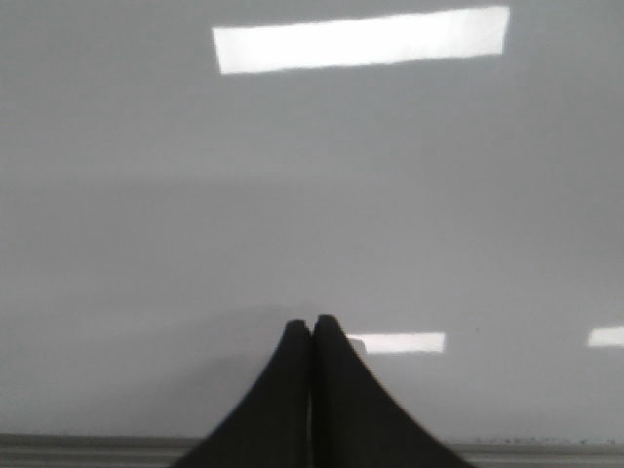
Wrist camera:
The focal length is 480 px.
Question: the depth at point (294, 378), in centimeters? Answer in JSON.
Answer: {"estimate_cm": 8.6}

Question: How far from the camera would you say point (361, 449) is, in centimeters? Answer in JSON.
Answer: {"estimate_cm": 6.4}

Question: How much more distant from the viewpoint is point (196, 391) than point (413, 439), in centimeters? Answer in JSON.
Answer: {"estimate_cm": 12.9}

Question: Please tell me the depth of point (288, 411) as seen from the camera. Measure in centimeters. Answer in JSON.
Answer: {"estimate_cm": 7.5}

